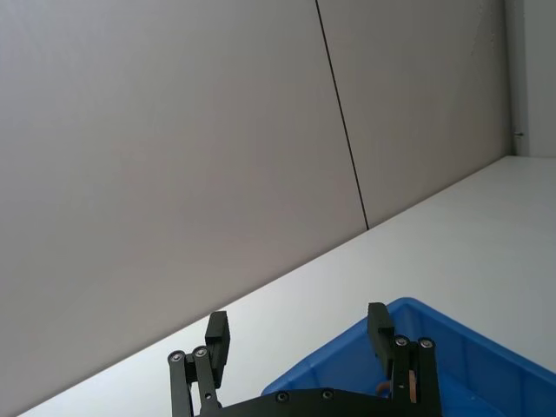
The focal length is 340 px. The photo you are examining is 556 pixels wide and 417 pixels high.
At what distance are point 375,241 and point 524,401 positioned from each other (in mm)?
351

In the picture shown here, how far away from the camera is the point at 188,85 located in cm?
46.4

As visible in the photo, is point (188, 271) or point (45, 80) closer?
point (45, 80)

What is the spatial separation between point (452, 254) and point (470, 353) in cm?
25.1

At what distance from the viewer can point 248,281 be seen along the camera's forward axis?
54.2cm

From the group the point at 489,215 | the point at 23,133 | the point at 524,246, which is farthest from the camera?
the point at 489,215

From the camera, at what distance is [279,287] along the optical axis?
0.543m

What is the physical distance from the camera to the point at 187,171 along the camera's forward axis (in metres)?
0.478

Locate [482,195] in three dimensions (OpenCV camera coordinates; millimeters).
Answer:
(383, -14, 641)

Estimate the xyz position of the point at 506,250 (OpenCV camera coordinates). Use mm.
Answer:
(322, 67, 480)

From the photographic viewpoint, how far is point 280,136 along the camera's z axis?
532mm

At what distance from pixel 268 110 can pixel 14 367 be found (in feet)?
1.563

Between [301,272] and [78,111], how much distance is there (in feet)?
1.285

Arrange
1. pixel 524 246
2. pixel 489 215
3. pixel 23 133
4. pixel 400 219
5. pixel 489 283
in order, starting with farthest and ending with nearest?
pixel 400 219 > pixel 489 215 > pixel 524 246 > pixel 489 283 > pixel 23 133

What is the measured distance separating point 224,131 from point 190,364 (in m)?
0.386

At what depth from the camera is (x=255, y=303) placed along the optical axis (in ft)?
1.701

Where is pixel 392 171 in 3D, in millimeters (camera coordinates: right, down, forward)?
(213, -60, 645)

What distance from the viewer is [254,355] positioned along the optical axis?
416 millimetres

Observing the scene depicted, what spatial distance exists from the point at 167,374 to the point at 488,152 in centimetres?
75.1

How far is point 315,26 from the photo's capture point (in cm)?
52.7

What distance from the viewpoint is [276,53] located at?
1.669ft

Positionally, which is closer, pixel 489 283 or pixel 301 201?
pixel 489 283
